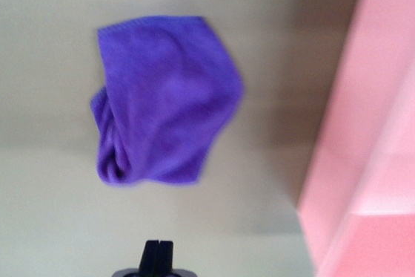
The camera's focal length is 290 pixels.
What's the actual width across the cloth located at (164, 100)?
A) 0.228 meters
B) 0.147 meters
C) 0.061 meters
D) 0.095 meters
B) 0.147 meters

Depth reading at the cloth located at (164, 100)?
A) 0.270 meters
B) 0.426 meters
A) 0.270 meters

